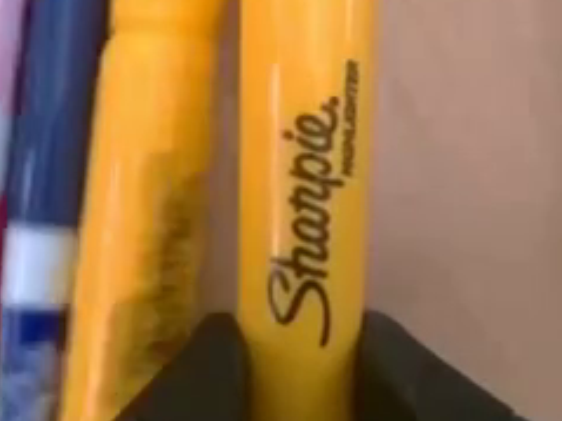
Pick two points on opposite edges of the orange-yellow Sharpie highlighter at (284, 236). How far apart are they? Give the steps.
Actual size ≈ 1.6 cm
Edges: (239, 236), (364, 238)
Size in pixels = √((364 − 239)² + (238 − 236)²) = 125 px
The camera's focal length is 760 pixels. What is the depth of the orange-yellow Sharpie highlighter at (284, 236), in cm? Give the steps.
Depth = focal length × actual size ÷ size in pixels = 760 × 1.6 ÷ 125 = 9.7 cm
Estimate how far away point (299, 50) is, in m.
0.092
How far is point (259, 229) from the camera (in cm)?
9.5
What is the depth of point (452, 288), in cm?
12.5
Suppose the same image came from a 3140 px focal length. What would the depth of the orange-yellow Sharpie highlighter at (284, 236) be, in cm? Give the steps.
Depth = focal length × actual size ÷ size in pixels = 3140 × 1.6 ÷ 125 = 40.2 cm
